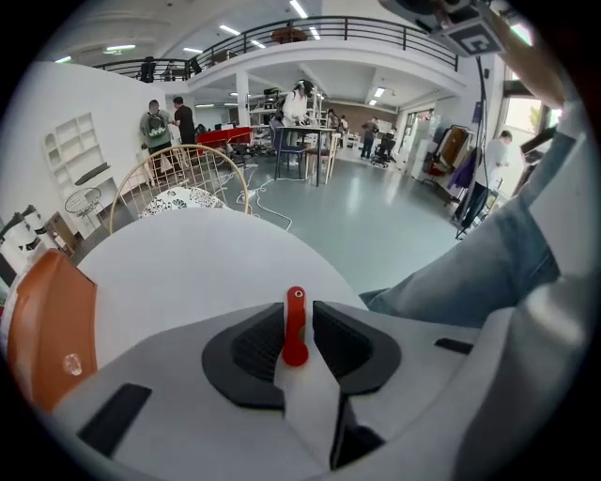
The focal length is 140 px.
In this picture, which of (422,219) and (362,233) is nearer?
(362,233)

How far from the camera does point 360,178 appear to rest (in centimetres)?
237.4

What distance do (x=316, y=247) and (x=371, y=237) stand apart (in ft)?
1.796

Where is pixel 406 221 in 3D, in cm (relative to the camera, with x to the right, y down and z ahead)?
(129.0, -20.1, 145.6)

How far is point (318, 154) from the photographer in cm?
162.5

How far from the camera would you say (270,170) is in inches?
92.54

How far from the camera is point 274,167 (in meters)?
2.492

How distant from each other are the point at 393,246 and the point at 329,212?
71.3cm

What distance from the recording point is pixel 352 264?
99.5cm

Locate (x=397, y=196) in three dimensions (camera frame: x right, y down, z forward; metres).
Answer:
(1.576, -0.655, 1.940)

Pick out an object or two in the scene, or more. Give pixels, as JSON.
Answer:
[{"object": "utility knife", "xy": [295, 325]}]

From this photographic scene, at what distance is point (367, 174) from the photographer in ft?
8.554

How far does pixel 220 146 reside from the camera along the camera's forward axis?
2.164 meters

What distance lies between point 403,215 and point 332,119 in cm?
339.1

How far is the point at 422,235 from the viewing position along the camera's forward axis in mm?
1282

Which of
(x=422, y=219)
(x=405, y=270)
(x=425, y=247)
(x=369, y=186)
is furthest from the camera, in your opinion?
(x=369, y=186)

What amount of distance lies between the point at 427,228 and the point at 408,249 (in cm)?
64.4

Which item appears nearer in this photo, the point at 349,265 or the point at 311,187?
the point at 349,265
